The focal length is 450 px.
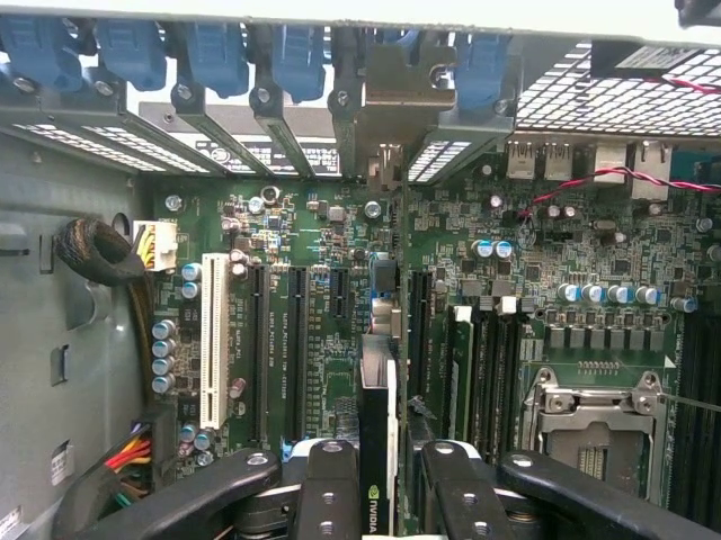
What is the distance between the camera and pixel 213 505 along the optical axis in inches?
3.33

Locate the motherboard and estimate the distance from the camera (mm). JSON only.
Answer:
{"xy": [541, 259], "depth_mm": 226}

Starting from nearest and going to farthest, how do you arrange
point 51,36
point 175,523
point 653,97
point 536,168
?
point 175,523
point 51,36
point 653,97
point 536,168

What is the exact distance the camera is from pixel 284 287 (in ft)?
0.740

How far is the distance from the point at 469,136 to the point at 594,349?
160 millimetres

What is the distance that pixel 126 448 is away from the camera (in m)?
0.194

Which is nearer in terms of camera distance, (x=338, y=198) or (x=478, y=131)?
(x=478, y=131)

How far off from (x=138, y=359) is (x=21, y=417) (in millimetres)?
76

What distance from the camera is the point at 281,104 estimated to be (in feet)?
0.372

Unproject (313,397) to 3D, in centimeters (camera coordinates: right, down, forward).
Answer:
(-2.4, 6.3, 22.9)

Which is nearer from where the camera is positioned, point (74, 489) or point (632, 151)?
point (74, 489)

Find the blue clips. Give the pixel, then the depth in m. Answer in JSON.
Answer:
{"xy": [215, 51], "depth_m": 0.097}

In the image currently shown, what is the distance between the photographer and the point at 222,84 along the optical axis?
105 millimetres

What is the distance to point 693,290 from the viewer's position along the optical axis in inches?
8.97

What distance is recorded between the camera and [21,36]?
97mm

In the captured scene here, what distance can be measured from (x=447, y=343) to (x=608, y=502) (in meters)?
0.143

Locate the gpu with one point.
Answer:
[377,422]

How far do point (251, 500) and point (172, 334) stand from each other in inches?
6.01

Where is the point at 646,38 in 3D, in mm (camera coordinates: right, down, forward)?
(49, -40, 74)

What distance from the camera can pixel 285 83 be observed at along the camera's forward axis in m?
0.104
